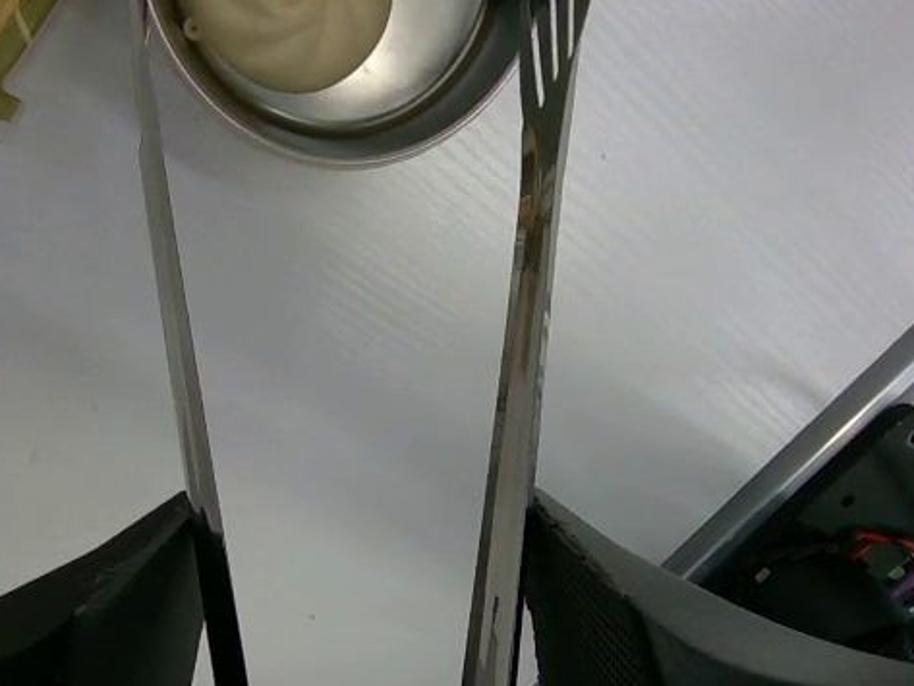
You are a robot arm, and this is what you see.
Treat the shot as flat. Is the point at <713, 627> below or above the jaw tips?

The point at <713, 627> appears below the jaw tips in the shot.

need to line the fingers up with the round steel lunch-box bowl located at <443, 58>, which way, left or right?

right

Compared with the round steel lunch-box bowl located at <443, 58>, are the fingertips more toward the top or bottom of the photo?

The fingertips are closer to the bottom edge than the round steel lunch-box bowl located at <443, 58>.

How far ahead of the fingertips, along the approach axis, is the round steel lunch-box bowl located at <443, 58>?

It's 0.171m.

